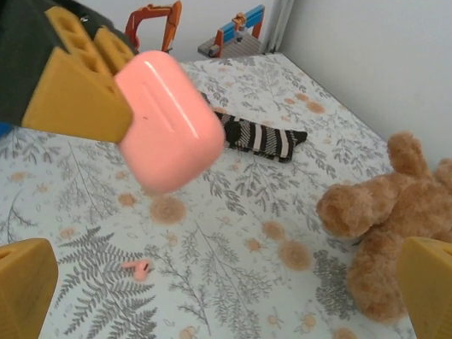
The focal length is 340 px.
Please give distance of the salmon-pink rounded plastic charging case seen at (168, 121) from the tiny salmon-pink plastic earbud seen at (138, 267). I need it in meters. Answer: Straight line: 0.286 meters.
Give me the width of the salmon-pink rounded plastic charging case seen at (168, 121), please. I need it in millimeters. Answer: My estimate is 42 millimeters.
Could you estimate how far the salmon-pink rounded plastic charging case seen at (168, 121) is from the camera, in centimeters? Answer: Roughly 13.6 centimeters from the viewpoint.
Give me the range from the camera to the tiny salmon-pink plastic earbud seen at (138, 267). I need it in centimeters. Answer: About 36.8 centimeters.
